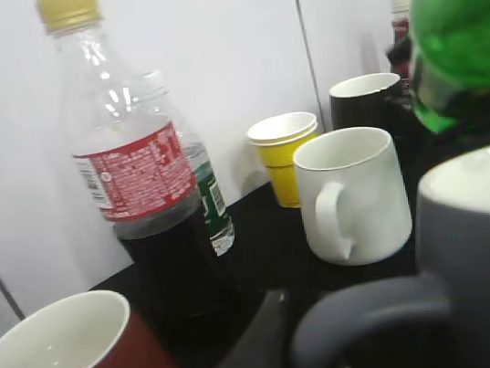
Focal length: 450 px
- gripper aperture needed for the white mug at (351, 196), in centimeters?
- 8.6 centimeters
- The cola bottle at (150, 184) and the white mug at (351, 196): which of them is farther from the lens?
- the white mug
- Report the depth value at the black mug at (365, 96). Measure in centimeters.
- 50.2 centimeters
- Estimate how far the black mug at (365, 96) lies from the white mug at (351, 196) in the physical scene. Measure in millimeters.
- 206 millimeters
